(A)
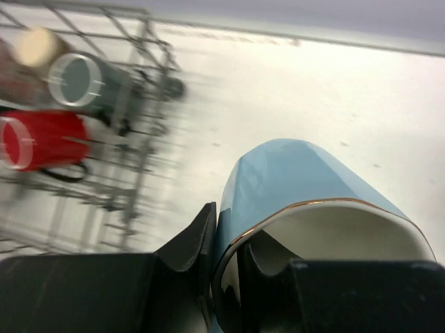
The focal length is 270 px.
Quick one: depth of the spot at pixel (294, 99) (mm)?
434 millimeters
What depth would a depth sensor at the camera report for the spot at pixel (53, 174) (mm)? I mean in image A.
485 millimeters
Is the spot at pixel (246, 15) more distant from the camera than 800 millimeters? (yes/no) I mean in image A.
No
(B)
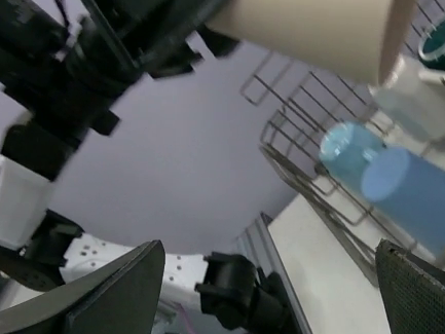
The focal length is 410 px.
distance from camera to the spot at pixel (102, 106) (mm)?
360 millimeters
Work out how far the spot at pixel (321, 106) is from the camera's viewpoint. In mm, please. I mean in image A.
425 millimeters
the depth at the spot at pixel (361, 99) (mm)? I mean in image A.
416 millimeters
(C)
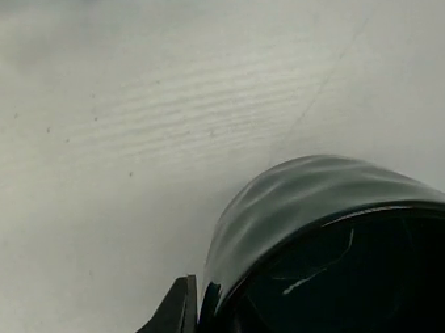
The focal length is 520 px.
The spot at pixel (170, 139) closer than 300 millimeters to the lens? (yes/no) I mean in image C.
Yes
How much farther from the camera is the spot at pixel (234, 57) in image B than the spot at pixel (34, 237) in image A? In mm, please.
250 millimeters
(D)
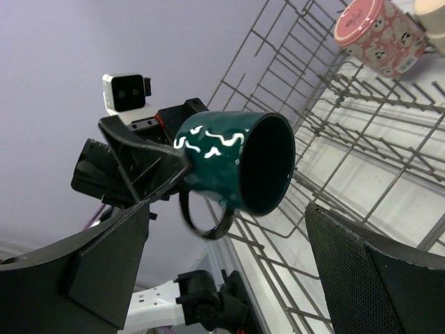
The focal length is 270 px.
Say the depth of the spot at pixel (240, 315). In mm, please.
519 millimeters
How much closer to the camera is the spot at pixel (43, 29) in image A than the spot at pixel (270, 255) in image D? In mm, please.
180 millimeters
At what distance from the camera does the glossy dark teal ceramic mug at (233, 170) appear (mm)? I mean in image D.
192 millimeters
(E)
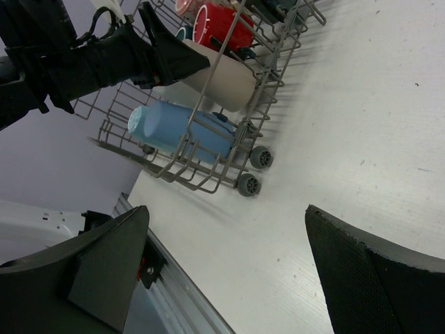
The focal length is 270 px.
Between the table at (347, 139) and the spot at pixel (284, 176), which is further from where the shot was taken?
The spot at pixel (284, 176)
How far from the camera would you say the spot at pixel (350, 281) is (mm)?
91 millimeters
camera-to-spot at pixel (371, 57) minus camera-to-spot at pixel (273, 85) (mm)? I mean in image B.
-525 millimeters
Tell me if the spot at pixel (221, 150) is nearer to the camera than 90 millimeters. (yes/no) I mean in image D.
No
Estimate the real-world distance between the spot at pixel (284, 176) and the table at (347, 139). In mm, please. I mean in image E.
100 millimeters
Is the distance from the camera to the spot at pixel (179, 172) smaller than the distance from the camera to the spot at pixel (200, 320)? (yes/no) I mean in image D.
Yes
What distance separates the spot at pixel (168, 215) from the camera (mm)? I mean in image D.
749 millimeters
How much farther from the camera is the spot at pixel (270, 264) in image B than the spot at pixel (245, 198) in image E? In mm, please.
266 millimeters
